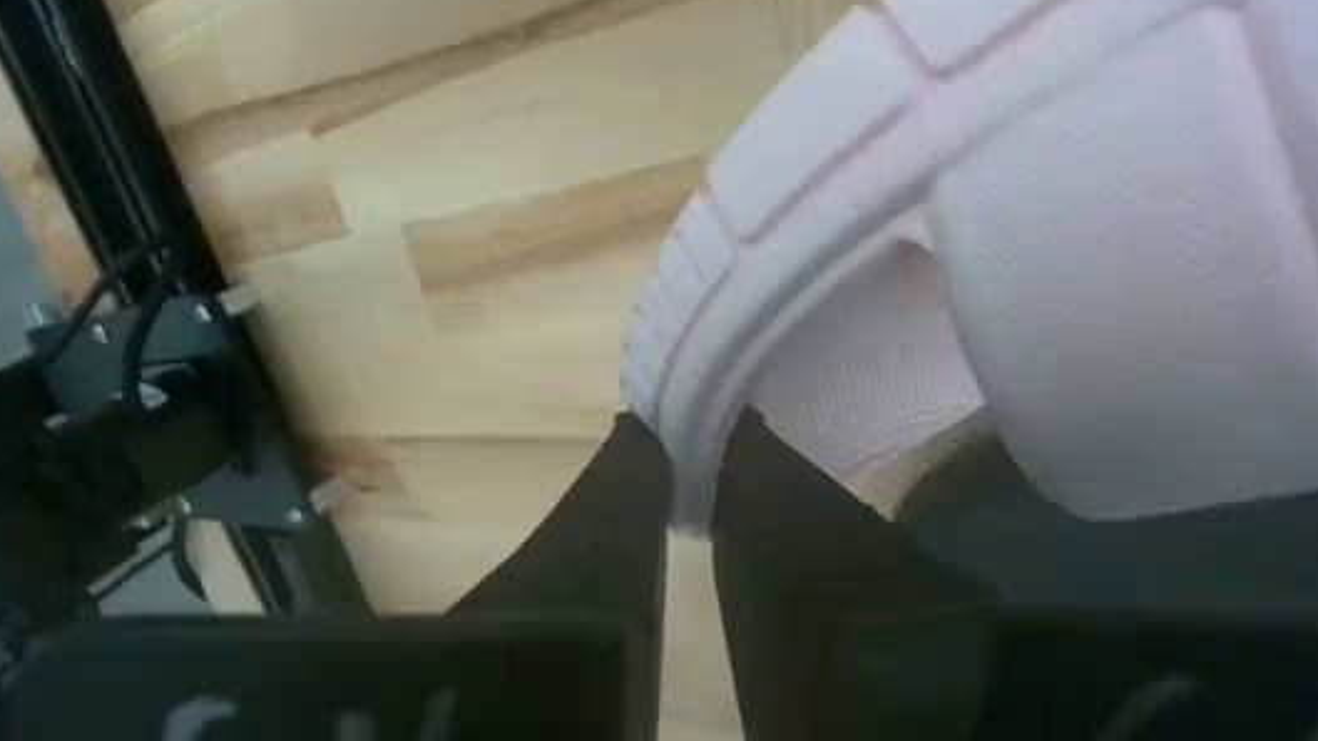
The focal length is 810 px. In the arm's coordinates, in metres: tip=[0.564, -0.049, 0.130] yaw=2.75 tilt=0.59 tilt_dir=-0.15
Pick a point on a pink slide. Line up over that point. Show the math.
Pink slide: pixel (1048, 217)
Where the gripper would land: (934, 163)
Gap right in the image ≈ 0.035 m
Gap up in the image ≈ 0.041 m (measured parallel to the ground, though from here the point appears below the landing spot)
Image right, in the arm's axes = (cos(yaw), sin(yaw)) = (cos(2.75), sin(2.75)) = (-0.924, 0.382)
Image up, in the arm's axes = (-sin(yaw), cos(yaw)) = (-0.382, -0.924)
Move = gap right × image right + gap up × image up = 0.035 × (-0.924, 0.382) + 0.041 × (-0.382, -0.924) = (-0.048, -0.025) m
New position = tip + move = (0.564, -0.049) + (-0.048, -0.025) = (0.516, -0.074) m
Distance to move = √((-0.048)² + (-0.025)²) = 0.054 m
Lined up already (within 0.02 m)? 0.054 ≥ 0.02, so no
